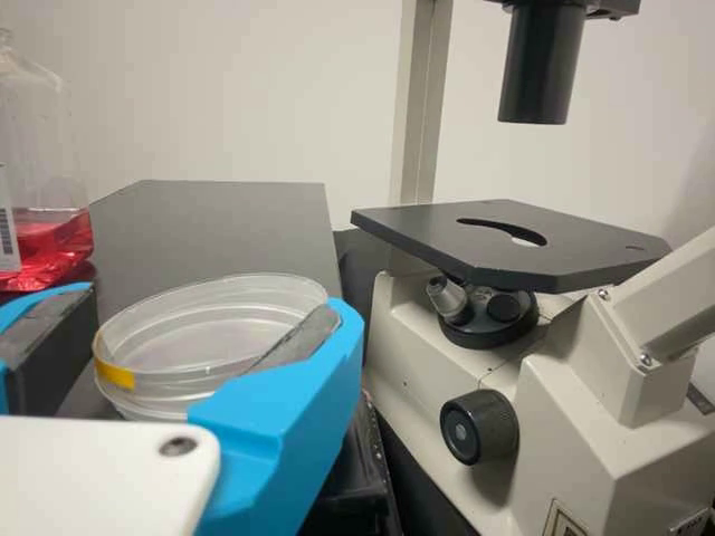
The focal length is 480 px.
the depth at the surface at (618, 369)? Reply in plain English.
The camera is 10.7 inches from the surface at (618, 369).
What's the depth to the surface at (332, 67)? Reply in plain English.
About 39.8 inches.
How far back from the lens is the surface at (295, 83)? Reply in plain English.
The camera is 39.9 inches from the surface at (295, 83).
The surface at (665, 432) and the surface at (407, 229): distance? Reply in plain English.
About 7.8 inches apart.
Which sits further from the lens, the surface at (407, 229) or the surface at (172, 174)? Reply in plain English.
The surface at (172, 174) is further.
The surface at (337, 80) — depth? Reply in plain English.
It's roughly 40.1 inches from the lens.
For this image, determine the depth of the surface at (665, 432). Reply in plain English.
Depth: 10.9 inches.
